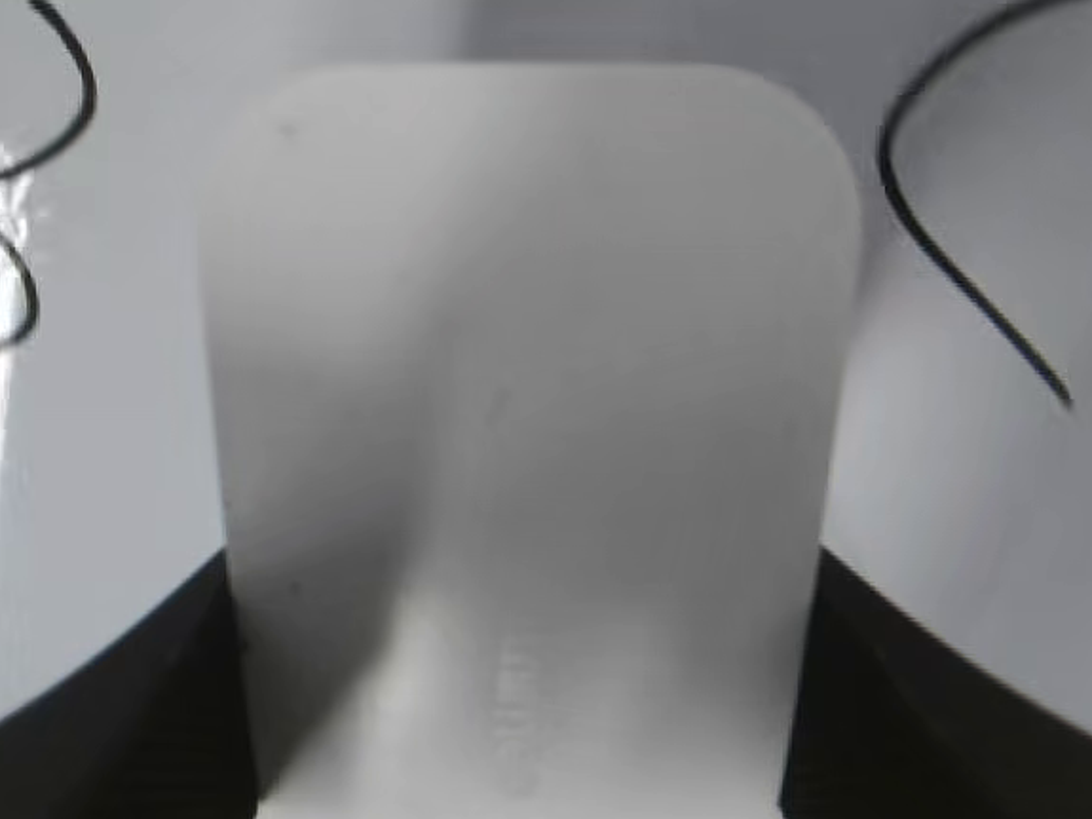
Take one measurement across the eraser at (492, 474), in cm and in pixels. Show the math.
Real size ≈ 6.1 cm
Edges: (221, 474), (825, 474)
Size in pixels = 825 - 221 = 604 px
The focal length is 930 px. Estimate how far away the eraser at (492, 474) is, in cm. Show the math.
Distance = focal length · real size / size in pixels = 930 · 6.1 / 604 = 9.4 cm
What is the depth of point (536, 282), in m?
0.087
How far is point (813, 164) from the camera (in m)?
0.086
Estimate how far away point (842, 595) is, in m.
0.099
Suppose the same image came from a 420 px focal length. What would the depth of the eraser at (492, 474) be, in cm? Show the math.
Distance = focal length · real size / size in pixels = 420 · 6.1 / 604 = 4.2 cm
